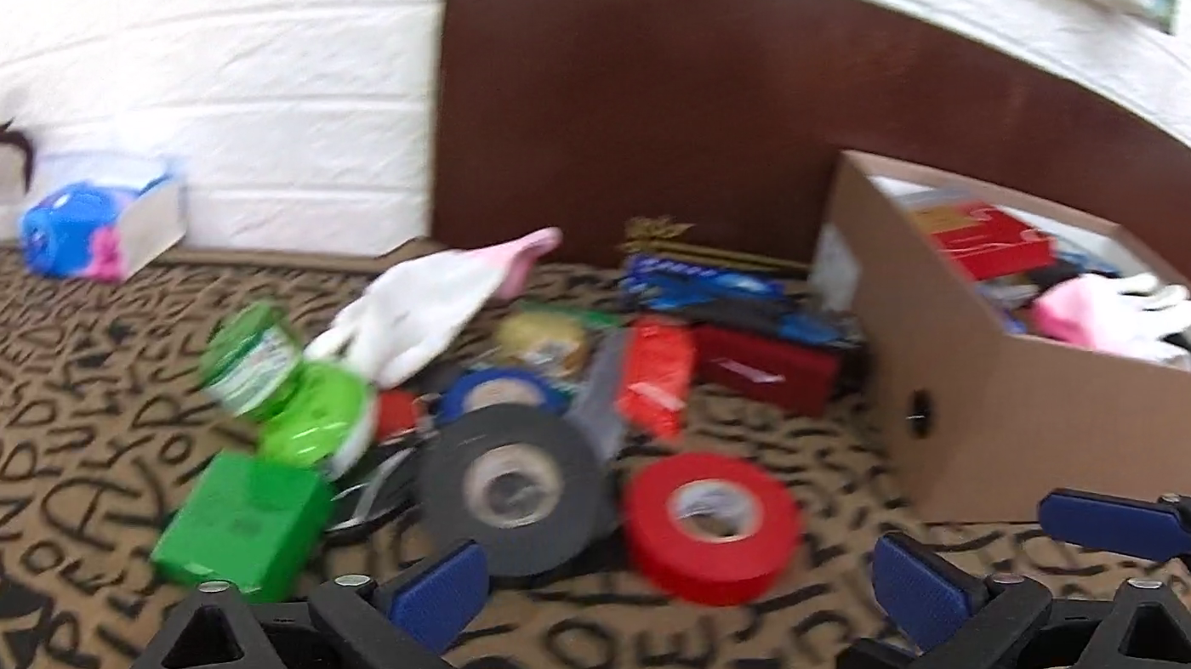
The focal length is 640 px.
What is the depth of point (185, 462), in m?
0.239
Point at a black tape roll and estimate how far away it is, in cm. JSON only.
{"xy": [515, 484], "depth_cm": 25.4}
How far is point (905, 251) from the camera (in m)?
0.346
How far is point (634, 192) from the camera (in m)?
0.471
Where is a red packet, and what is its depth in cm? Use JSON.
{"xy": [657, 362], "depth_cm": 35.6}
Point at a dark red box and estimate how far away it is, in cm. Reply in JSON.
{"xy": [766, 367], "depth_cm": 36.2}
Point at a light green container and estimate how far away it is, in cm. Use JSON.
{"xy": [316, 413], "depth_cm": 23.6}
